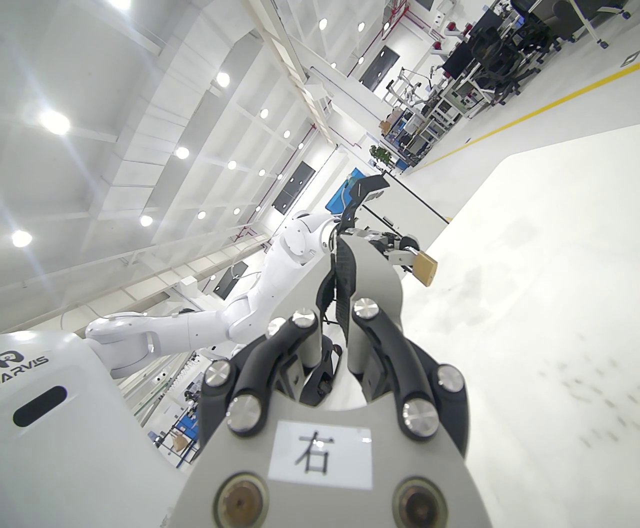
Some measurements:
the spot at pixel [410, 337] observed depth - 46 cm
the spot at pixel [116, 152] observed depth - 327 cm
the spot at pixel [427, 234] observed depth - 224 cm
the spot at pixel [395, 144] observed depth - 608 cm
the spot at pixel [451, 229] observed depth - 61 cm
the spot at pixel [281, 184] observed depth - 675 cm
